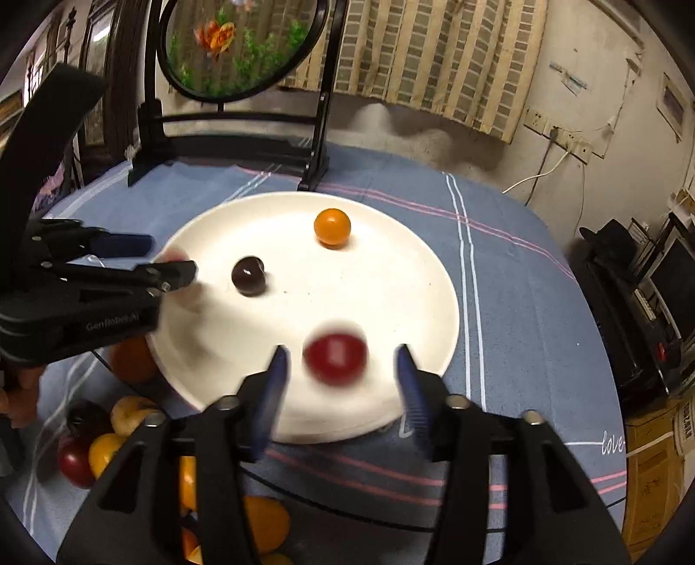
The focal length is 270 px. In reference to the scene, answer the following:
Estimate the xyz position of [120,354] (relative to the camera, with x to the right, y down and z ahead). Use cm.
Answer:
(-14.8, 4.7, 12.6)

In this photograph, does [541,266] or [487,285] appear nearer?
[487,285]

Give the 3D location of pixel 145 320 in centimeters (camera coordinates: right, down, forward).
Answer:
(-8.4, 1.6, 8.9)

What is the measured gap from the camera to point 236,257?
0.794 feet

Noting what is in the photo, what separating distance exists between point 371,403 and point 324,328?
70 millimetres

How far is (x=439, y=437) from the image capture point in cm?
6.5

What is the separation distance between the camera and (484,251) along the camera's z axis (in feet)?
0.977

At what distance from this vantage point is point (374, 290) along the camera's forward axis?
237mm

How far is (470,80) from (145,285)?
0.877 metres

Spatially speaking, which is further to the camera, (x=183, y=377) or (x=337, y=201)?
(x=337, y=201)

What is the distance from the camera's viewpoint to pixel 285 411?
151 millimetres

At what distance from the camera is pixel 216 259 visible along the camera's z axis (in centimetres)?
23.3

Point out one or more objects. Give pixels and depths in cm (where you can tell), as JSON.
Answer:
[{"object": "white plate", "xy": [391, 278], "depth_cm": 24.8}, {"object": "blurred dark red fruit", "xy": [335, 359], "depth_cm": 15.1}, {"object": "dark plum", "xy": [249, 275], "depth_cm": 20.2}, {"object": "small orange fruit", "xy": [332, 227], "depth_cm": 25.5}, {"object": "black stand", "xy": [239, 48]}]

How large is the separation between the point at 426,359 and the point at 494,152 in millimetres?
957

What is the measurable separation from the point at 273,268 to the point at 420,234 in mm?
175

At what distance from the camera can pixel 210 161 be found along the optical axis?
41.3 cm

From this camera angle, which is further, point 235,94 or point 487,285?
point 235,94

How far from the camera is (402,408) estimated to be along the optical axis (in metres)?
0.139
